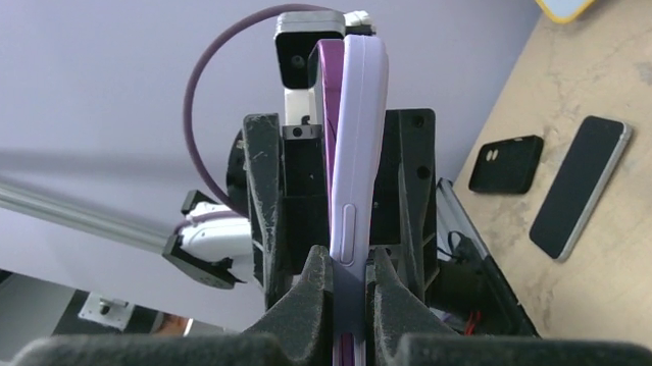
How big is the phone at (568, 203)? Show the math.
Real span ≈ 14.3 cm
Edge pixels: (545, 252), (610, 120)
Apparent span = √((610 − 545)² + (252 − 120)²) = 147 px
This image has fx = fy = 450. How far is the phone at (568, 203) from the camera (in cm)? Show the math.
Distance = focal length × real span / apparent span = 450 × 14.3 / 147 = 43.8 cm
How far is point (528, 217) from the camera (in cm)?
52.0
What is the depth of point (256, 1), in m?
0.66
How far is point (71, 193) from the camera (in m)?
0.80
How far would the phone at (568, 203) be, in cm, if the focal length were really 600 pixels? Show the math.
Distance = focal length × real span / apparent span = 600 × 14.3 / 147 = 58.4 cm
